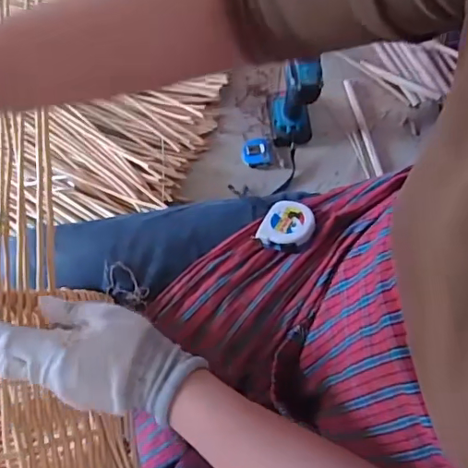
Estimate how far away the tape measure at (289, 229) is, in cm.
53.3
